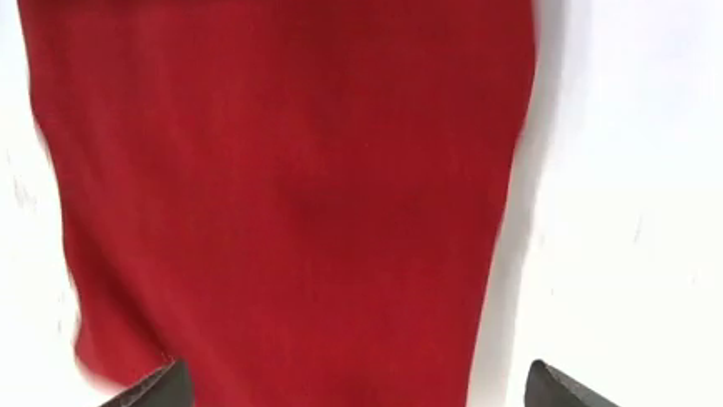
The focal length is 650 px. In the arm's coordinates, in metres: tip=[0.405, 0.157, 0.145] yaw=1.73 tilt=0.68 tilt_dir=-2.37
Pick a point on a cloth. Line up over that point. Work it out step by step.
Cloth: at (280, 79)
Where the gripper would land: (485, 256)
Error right in the image ≈ -0.079 m
Error up in the image ≈ 0.064 m
Image right, in the arm's axes = (cos(yaw), sin(yaw)) = (cos(1.73), sin(1.73)) = (-0.159, 0.987)
Image up, in the arm's axes = (-sin(yaw), cos(yaw)) = (-0.987, -0.159)
Move = error right × image right + error up × image up = -0.079 × (-0.159, 0.987) + 0.064 × (-0.987, -0.159) = (-0.051, -0.088) m
Goal = tip + move = (0.405, 0.157) + (-0.051, -0.088) = (0.354, 0.069) m
Distance to move = √((-0.051)² + (-0.088)²) = 0.102 m
Lined up before moving (within 0.02 m)? 0.102 ≥ 0.02, so no
